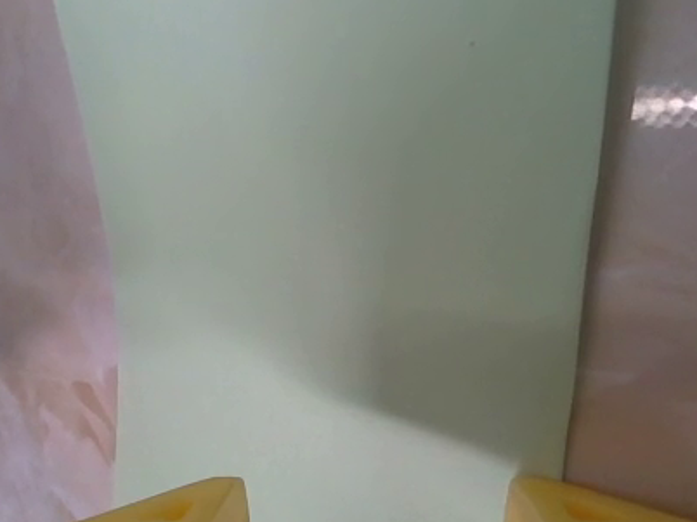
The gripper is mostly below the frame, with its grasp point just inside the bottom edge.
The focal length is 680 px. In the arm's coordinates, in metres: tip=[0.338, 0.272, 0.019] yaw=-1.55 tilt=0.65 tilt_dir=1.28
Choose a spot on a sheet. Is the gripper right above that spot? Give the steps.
Sheet: at (344, 91)
Spot straight below the gripper: (421, 476)
Error right in the picture ~ -0.012 m
Error up in the picture ~ 0.055 m
Picture right, in the arm's axes = (cos(yaw), sin(yaw)) = (cos(-1.55), sin(-1.55)) = (0.021, -1.000)
Picture up, in the arm's axes = (-sin(yaw), cos(yaw)) = (1.000, 0.021)
Move = error right * picture right + error up * picture up = -0.012 * (0.021, -1.000) + 0.055 * (1.000, 0.021) = (0.055, 0.013) m
Goal = tip + move = (0.338, 0.272) + (0.055, 0.013) = (0.393, 0.285) m
Distance to move = sqrt(0.055**2 + 0.013**2) = 0.057 m
Lined up (within 0.02 m)? 0.057 >= 0.02, so no
